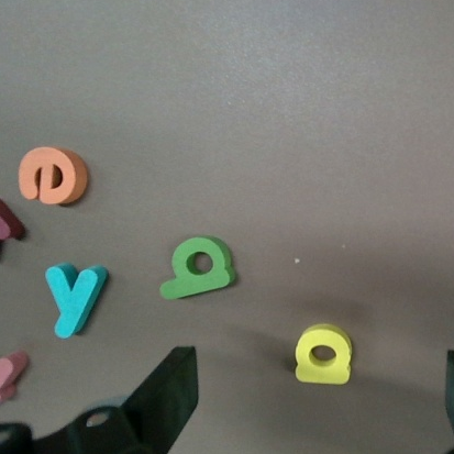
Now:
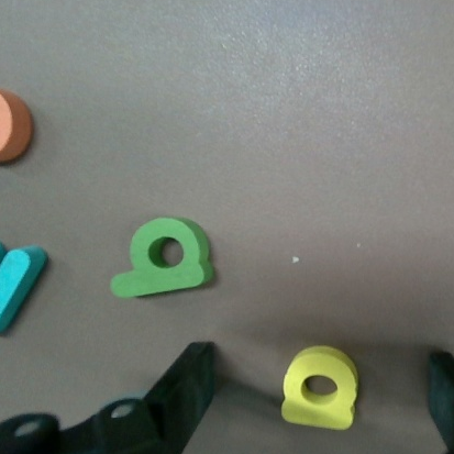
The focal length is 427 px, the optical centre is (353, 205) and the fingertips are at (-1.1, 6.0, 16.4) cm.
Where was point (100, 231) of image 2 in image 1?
[147, 250]
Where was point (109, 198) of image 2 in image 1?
[151, 225]
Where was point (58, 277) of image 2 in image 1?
[118, 288]
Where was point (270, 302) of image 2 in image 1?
[281, 294]
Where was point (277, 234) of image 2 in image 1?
[281, 242]
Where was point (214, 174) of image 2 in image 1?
[230, 197]
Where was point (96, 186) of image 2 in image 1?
[140, 216]
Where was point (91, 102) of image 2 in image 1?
[128, 151]
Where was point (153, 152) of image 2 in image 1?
[180, 185]
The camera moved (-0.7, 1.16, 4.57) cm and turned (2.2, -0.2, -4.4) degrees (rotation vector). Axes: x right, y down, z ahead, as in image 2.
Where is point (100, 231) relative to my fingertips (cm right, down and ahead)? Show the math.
In image 1: (147, 250)
Lens distortion: small
Without the rotation = (147, 250) rotated by (-2.2, 0.2, 4.4) degrees = (145, 251)
Disparity in x = 145 - 100 = 45 px
Pixels from centre = 145 - 353 = -208 px
Depth = (focal length * move right - pixels from centre * move ahead) / disparity = (427 * (-0.7) - (-208) * 4.57) / 45 = (-298.9 - (-950.56)) / 45 = 651.66 / 45 = 14.5 cm
Right of the camera = (x - centre x) * depth / focal length = (100 - 353) * 14.5 / 427 = -8.6 cm
Down from the camera = (y - centre y) * depth / focal length = (231 - 205) * 14.5 / 427 = 0.9 cm
From the fingertips = (right, down, depth) - fingertips = (-8.6, 0.9, 14.5) - (-1.1, 6.0, 16.4) = (-7.5, -5.1, -1.9) cm
Would closing now pinch that exact spot? no
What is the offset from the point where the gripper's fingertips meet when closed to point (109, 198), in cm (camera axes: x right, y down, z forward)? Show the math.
In image 1: (151, 225)
Lens distortion: small
Without the rotation = (151, 225) rotated by (-2.2, 0.2, 4.4) degrees = (151, 226)
Disparity in x = 151 - 109 = 42 px
Pixels from centre = 151 - 353 = -202 px
Depth = (focal length * move right - pixels from centre * move ahead) / disparity = (427 * (-0.7) - (-202) * 4.57) / 42 = (-298.9 - (-923.14)) / 42 = 624.24 / 42 = 14.9 cm
Right of the camera = (x - centre x) * depth / focal length = (109 - 353) * 14.9 / 427 = -8.5 cm
Down from the camera = (y - centre y) * depth / focal length = (198 - 205) * 14.9 / 427 = -0.2 cm
From the fingertips = (right, down, depth) - fingertips = (-8.5, -0.2, 14.9) - (-1.1, 6.0, 16.4) = (-7.4, -6.2, -1.5) cm
Would closing now pinch that exact spot? no
